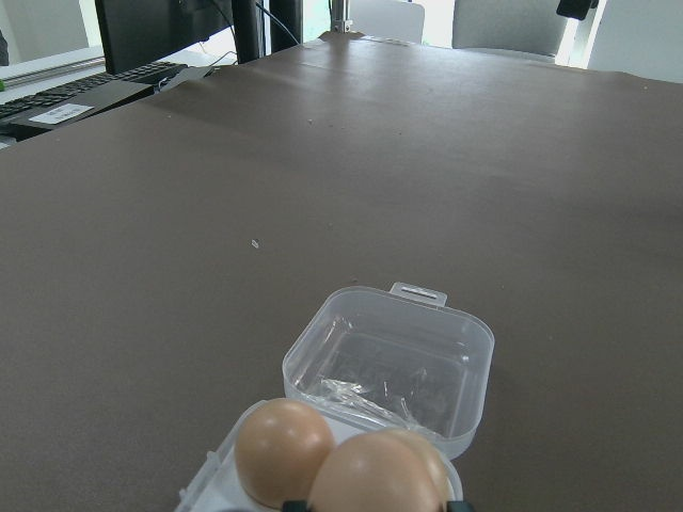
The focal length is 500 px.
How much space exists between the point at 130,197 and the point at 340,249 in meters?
0.21

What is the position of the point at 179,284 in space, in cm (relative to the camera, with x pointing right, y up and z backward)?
(-11.7, -1.8, -36.0)

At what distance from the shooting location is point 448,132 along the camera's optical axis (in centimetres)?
62.2

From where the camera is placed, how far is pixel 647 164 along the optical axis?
1.845 ft

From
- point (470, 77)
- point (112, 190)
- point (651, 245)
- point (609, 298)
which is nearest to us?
point (609, 298)

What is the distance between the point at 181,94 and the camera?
70.7 centimetres

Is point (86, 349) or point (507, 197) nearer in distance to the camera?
point (86, 349)

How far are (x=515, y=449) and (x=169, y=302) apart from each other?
0.24 meters

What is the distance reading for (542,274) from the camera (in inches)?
15.13

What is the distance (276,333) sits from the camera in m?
0.32

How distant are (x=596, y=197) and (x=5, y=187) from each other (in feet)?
1.87

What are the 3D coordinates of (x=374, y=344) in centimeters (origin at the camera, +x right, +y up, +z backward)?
(2.0, -5.4, -31.6)

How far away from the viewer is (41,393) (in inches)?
10.91

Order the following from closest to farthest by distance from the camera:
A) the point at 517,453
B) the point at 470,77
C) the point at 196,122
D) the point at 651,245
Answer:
the point at 517,453 → the point at 651,245 → the point at 196,122 → the point at 470,77

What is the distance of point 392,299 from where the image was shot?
0.31 metres

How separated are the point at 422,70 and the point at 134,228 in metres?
0.61

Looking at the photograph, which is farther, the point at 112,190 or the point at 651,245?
the point at 112,190

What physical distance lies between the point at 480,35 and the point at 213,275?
6.199ft

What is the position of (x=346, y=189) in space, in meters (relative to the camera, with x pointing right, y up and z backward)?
(0.004, 0.068, -0.487)

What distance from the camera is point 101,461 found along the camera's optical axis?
245 millimetres

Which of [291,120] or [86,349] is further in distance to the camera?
[291,120]

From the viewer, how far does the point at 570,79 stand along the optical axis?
84.5 cm

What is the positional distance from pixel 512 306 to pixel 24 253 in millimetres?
371
